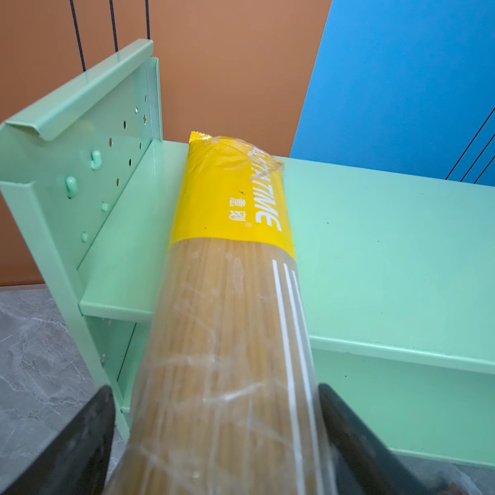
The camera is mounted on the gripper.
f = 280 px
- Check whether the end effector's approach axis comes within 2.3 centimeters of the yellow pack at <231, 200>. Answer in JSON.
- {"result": false}
